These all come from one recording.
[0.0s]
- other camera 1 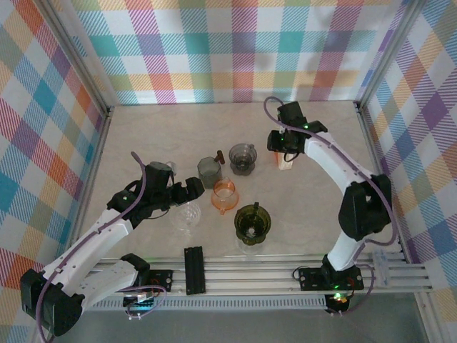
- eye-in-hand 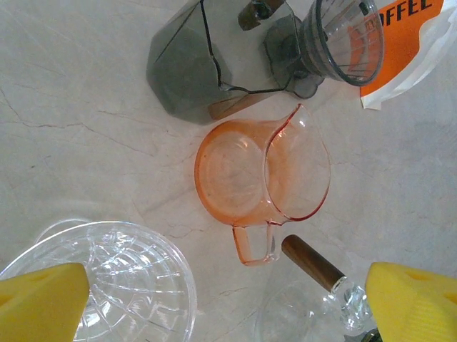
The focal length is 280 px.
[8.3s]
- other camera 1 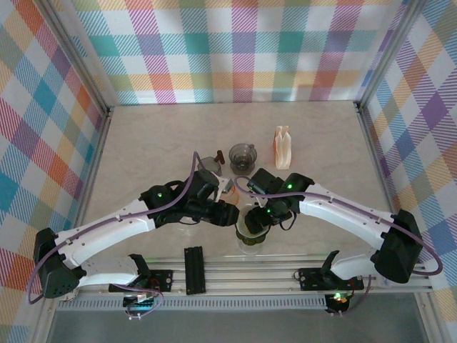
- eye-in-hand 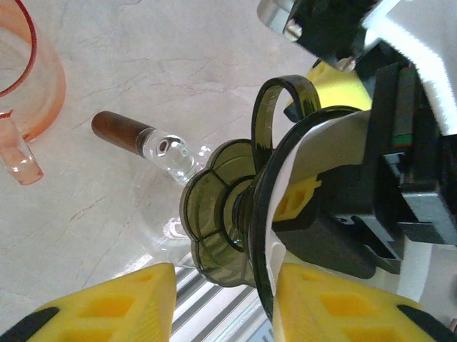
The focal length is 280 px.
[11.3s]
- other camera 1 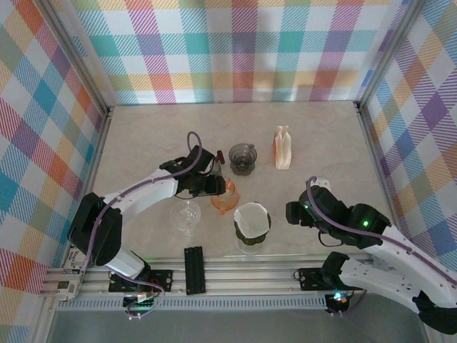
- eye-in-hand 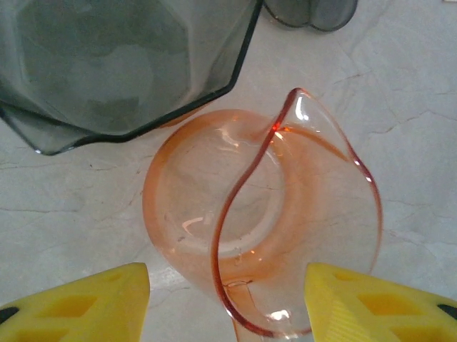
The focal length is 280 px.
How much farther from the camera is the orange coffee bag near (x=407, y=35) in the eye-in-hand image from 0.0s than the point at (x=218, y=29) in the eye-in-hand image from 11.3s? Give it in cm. 17.9
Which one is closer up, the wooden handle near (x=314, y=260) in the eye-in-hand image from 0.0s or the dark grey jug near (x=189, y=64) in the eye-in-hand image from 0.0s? dark grey jug
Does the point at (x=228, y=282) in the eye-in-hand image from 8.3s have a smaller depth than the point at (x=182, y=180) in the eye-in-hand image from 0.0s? Yes
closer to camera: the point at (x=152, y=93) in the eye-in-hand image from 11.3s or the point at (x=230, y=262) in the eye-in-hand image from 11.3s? point at (x=152, y=93) in the eye-in-hand image from 11.3s
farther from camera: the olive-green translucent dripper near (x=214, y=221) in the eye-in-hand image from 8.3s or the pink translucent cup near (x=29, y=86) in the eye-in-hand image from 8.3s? pink translucent cup
